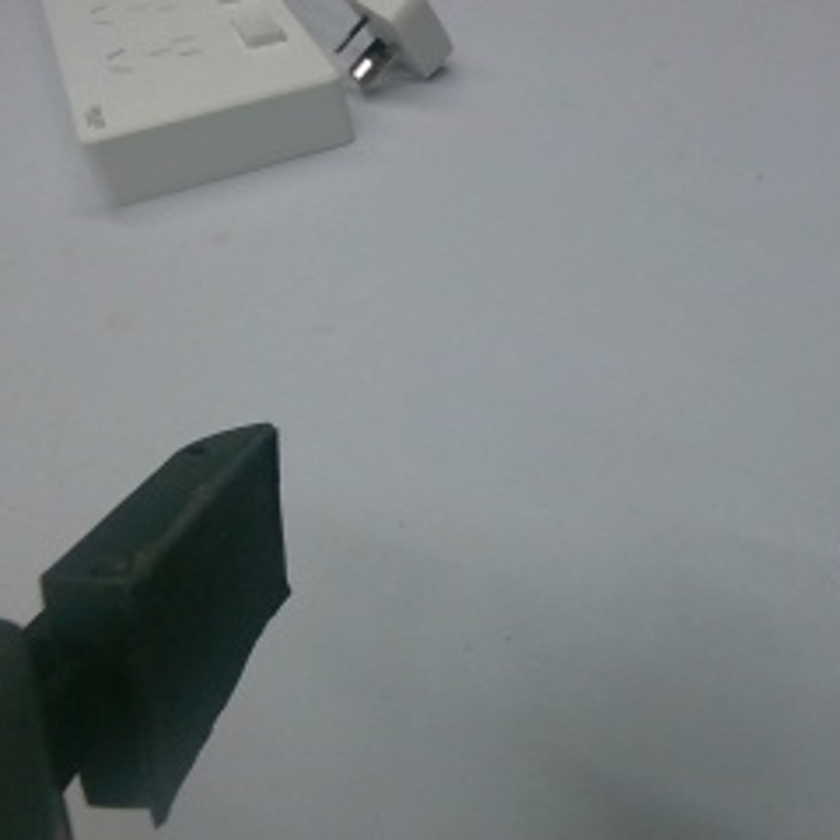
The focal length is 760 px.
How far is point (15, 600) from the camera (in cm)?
15.9
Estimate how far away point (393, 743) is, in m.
0.14
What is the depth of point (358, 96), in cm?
29.5
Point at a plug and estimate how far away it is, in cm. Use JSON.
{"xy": [411, 43], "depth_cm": 28.0}
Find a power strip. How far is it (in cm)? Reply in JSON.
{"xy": [201, 78], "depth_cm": 25.5}
